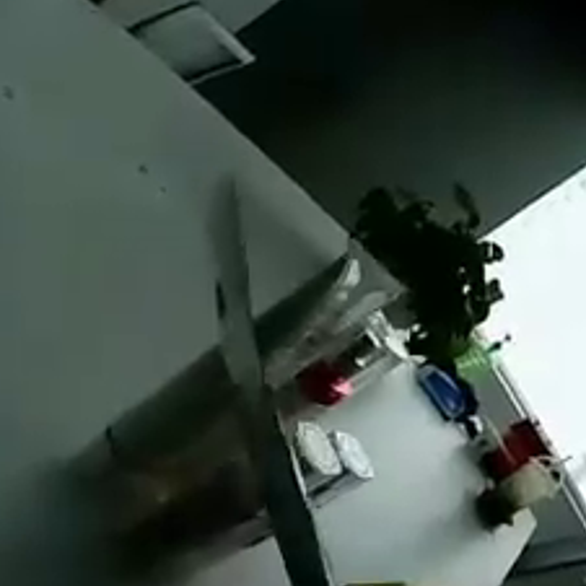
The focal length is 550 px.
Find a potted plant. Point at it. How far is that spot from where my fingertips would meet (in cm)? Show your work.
Where the fingertips would meet: at (306, 550), depth ≈ 12.4 cm
Potted plant: at (442, 257), depth ≈ 104.7 cm
Ahead = object depth - fingertip depth = 104.7 - 12.4 = 92.3 cm
Right of the fingertips ≈ 24.8 cm
Down from the fingertips ≈ -21.0 cm
Straight-line distance = √(ahead² + right² + down²) = √(92.3² + 24.8² + (-21.0)²) = 97.9 cm
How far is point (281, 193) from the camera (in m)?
1.294
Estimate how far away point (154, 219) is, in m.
0.548
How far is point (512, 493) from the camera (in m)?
1.035
